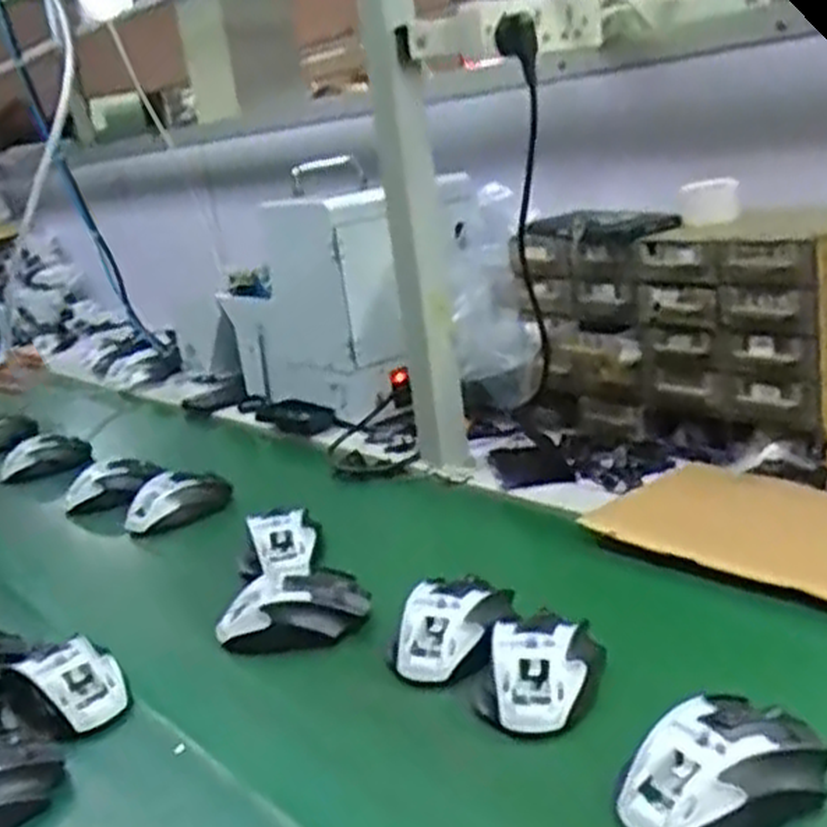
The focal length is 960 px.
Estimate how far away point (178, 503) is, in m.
0.983
